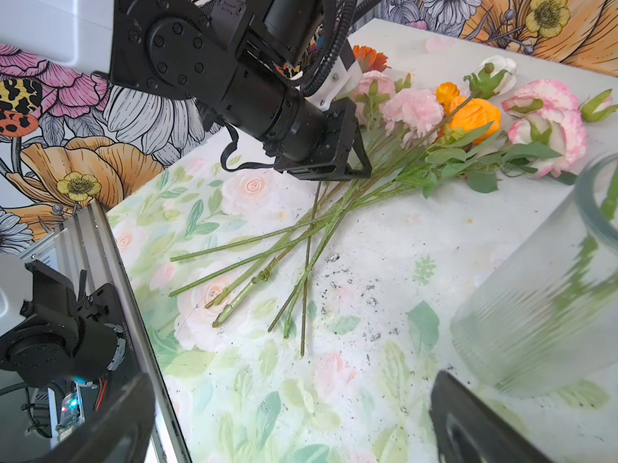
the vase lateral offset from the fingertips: 5.7 in right
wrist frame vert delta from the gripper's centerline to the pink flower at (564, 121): 2.0 in up
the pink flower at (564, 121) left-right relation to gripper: Right
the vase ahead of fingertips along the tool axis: 1.7 in
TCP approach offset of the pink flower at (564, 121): 9.9 in
